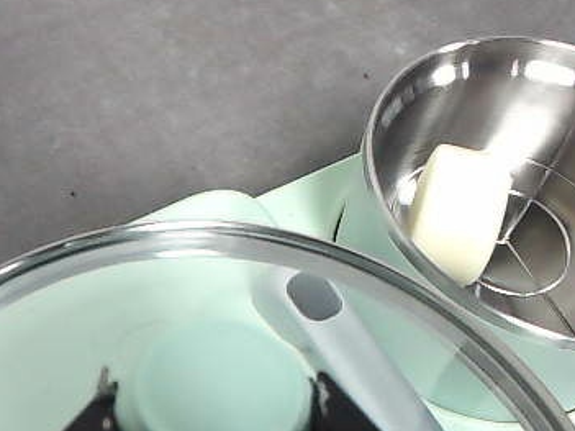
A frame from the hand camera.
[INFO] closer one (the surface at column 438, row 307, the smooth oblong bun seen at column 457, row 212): surface at column 438, row 307
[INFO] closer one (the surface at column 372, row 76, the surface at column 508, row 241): surface at column 508, row 241
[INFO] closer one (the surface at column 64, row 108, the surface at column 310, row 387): surface at column 310, row 387
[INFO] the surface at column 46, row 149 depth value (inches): 18.4
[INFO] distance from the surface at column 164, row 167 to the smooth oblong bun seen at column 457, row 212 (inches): 8.2
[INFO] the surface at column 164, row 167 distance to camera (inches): 18.6
